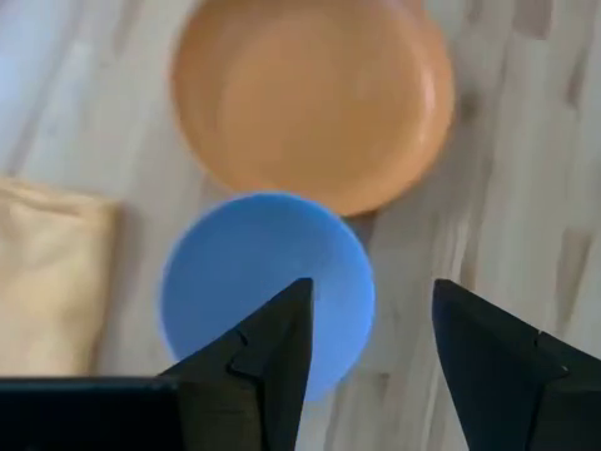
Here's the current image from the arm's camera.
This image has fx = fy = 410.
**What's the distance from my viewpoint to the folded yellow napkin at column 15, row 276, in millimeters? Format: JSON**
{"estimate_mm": 316}

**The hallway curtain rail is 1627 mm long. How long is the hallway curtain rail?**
The hallway curtain rail is 1627 mm long.

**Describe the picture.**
A robot gripper is over a round blue dish, with an orange one above it and a tan cloth to the left on a light wooden surface.

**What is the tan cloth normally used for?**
Wiping hands or mouth

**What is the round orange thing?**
It is a shallow, round dish.

